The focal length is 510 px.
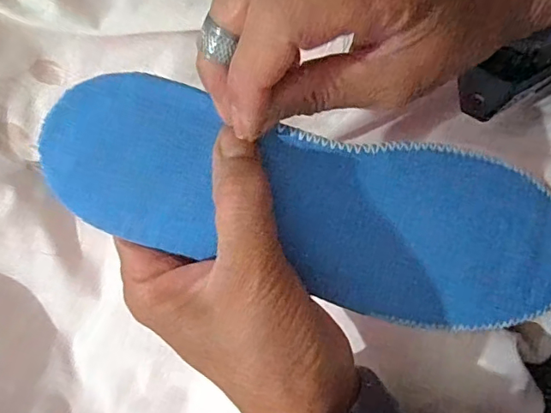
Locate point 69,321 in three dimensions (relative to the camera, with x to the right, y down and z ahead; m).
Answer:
(-0.157, 0.088, 0.378)

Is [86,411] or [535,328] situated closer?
[535,328]

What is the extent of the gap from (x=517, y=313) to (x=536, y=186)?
0.06 m

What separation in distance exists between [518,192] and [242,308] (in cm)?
14.6

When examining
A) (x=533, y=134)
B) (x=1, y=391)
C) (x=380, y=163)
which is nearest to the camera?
(x=380, y=163)

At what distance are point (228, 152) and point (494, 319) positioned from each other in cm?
14.8

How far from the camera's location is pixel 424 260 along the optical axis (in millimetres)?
225

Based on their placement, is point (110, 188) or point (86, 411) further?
point (86, 411)

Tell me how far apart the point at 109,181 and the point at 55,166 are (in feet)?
0.07

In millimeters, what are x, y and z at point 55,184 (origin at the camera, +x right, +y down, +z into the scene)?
(-82, -8, 186)

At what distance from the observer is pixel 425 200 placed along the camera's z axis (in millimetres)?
224

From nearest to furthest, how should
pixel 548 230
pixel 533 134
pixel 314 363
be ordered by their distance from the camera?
pixel 314 363 → pixel 548 230 → pixel 533 134

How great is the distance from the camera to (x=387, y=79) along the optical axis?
0.18m

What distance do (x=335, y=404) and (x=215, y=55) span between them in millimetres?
129

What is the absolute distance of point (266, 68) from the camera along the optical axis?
0.16m

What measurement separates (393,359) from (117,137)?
0.17 meters

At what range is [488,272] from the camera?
23.6cm

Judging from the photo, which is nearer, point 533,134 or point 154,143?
point 154,143

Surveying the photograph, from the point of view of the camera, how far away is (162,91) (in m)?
0.19

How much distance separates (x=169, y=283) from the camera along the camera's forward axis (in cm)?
19.0

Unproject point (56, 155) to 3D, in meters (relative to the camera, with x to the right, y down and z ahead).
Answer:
(-0.081, -0.019, 0.184)

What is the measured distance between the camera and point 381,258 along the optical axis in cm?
22.2

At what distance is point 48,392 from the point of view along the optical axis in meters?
0.36
